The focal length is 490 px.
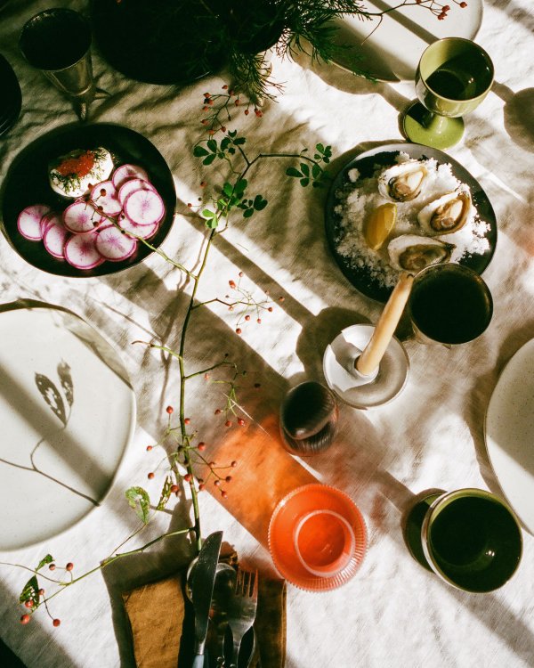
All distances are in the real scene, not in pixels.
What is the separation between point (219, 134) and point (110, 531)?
69cm

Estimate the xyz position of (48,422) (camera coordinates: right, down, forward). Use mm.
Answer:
(-341, 138, 764)

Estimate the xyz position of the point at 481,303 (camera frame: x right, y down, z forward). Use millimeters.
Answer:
(305, -44, 699)

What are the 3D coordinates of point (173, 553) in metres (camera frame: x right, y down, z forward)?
(-0.14, 0.34, 0.76)

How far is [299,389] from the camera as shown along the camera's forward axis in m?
0.72

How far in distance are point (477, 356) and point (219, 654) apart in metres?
0.60

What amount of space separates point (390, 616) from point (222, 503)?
310 millimetres

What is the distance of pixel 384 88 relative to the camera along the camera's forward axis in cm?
88

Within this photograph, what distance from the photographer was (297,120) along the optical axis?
875 millimetres

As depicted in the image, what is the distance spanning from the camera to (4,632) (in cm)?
74

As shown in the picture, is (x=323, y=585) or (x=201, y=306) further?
(x=201, y=306)

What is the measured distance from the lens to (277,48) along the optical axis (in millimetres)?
812

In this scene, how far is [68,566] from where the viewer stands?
0.72 meters

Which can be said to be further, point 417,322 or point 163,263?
point 163,263

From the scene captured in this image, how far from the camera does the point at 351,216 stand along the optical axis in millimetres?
787

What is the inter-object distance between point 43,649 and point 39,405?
0.37 metres

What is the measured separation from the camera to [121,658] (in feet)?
2.43

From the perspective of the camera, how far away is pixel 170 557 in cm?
76

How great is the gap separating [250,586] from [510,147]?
852 mm

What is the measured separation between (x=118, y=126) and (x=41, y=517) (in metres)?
0.63

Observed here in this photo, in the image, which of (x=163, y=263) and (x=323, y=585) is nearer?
(x=323, y=585)
